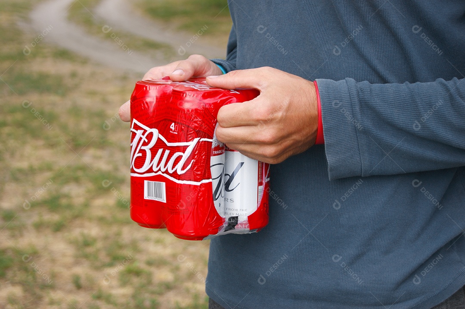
Operator: What is the distance between the camera and the sweatshirt cuff at pixel (341, 127)? Give it in centimeters. Reply in plain English.
Robot: The camera is separated from the sweatshirt cuff at pixel (341, 127) by 75.8 centimeters.
Operator: What is the distance between the camera and the spot at pixel (346, 234)? Give it in centimeters. Reply in plain English.
Robot: The camera is separated from the spot at pixel (346, 234) by 81.1 centimeters.
Operator: What is the distance between the camera and the spot at pixel (243, 186)? Give it in centimeters. Reply in plain English.
Robot: The camera is separated from the spot at pixel (243, 186) by 79.5 centimeters.
Operator: What is the distance between the camera and the spot at pixel (179, 124)? Give it in centimeters. Reply in plain English.
Robot: The camera is separated from the spot at pixel (179, 124) by 77.4 centimeters.
Operator: What is the distance between the camera and the spot at pixel (420, 66)? Give it in centimeters. Reply in plain English.
Robot: The camera is separated from the spot at pixel (420, 66) by 79.4 centimeters.
Operator: What is the distance between the spot at pixel (346, 234) and the sweatshirt cuff at pixel (341, 127), measured point to point? Give it in centimeters. Reply in plain English.
Robot: The distance of the spot at pixel (346, 234) from the sweatshirt cuff at pixel (341, 127) is about 13.4 centimeters.
